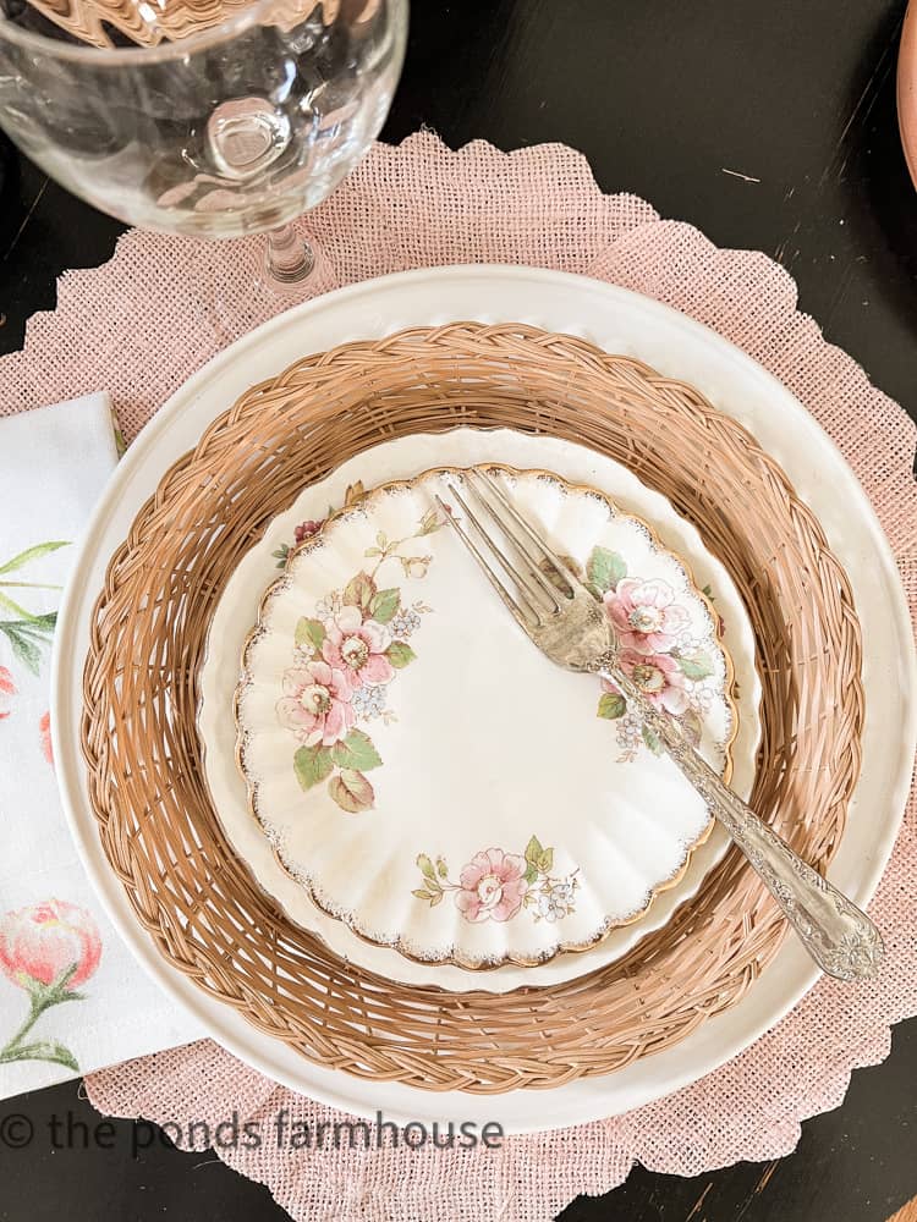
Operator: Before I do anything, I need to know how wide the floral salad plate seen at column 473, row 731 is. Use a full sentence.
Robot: The floral salad plate seen at column 473, row 731 is approximately 16.0 centimeters in width.
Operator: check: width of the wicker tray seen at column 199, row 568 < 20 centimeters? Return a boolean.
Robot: False
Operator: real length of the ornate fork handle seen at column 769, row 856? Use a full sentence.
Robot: Measured end to end, the ornate fork handle seen at column 769, row 856 is approximately 12.1 centimeters.
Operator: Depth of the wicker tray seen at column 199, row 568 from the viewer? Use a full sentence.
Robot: From the viewpoint of this photo, the wicker tray seen at column 199, row 568 is 51.7 centimeters away.
